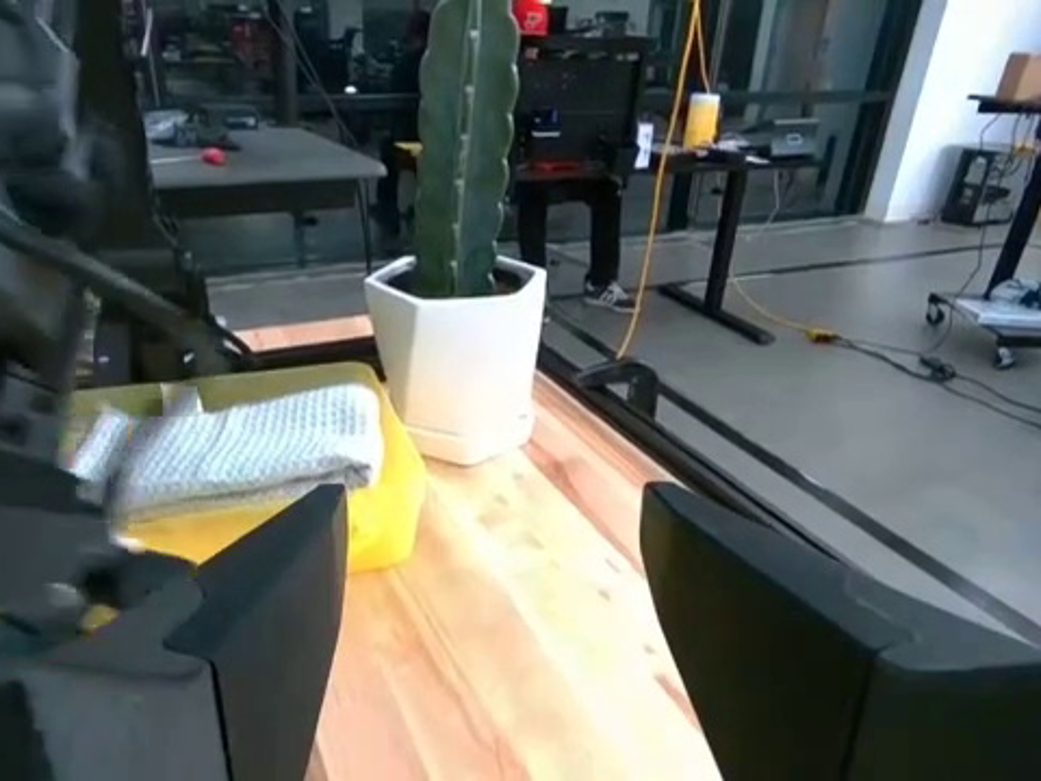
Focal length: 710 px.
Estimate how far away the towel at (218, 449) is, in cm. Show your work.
True span: about 15.5 cm
Edges: (130, 458), (381, 434)
Span in pixels = sqrt((381 - 130)^2 + (458 - 434)^2) = 252 px
Depth = focal length * true span / span in pixels = 710 * 15.5 / 252 = 43.7 cm
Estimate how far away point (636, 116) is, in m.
2.370
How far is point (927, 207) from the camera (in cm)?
449.2
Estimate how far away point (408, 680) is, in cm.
38.2
